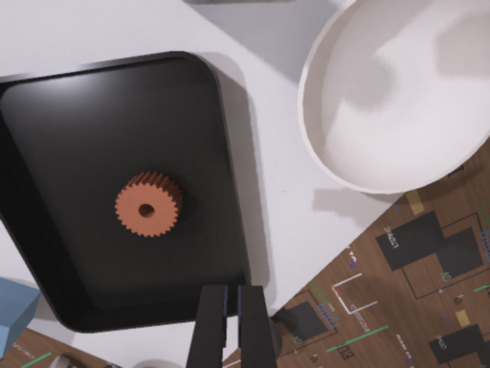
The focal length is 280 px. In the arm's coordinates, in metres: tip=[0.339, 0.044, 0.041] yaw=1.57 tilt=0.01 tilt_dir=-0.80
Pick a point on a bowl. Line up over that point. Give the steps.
Bowl: at (397, 92)
Where the gripper would land: (235, 209)
Error right in the image: about 0.111 m
Error up in the image: about 0.082 m
Image right, in the arm's axes = (cos(yaw), sin(yaw)) = (cos(1.57), sin(1.57)) = (0.001, 1.000)
Image up, in the arm's axes = (-sin(yaw), cos(yaw)) = (-1.000, 0.001)
Move = error right * image right + error up * image up = 0.111 * (0.001, 1.000) + 0.082 * (-1.000, 0.001) = (-0.082, 0.111) m
Goal = tip + move = (0.339, 0.044) + (-0.082, 0.111) = (0.257, 0.155) m
Length of the move = sqrt((-0.082)^2 + 0.111^2) = 0.138 m
Lined up before moving (within 0.02 m)? 0.138 >= 0.02, so no
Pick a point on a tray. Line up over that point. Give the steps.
Tray: at (85, 170)
Where the gripper would land: (235, 209)
Error right in the image: about -0.115 m
Error up in the image: about 0.018 m
Image right, in the arm's axes = (cos(yaw), sin(yaw)) = (cos(1.57), sin(1.57)) = (0.001, 1.000)
Image up, in the arm's axes = (-sin(yaw), cos(yaw)) = (-1.000, 0.001)
Move = error right * image right + error up * image up = -0.115 * (0.001, 1.000) + 0.018 * (-1.000, 0.001) = (-0.018, -0.115) m
Goal = tip + move = (0.339, 0.044) + (-0.018, -0.115) = (0.321, -0.071) m
Length of the move = sqrt((-0.018)^2 + (-0.115)^2) = 0.116 m
Lined up before moving (within 0.02 m)? 0.116 >= 0.02, so no
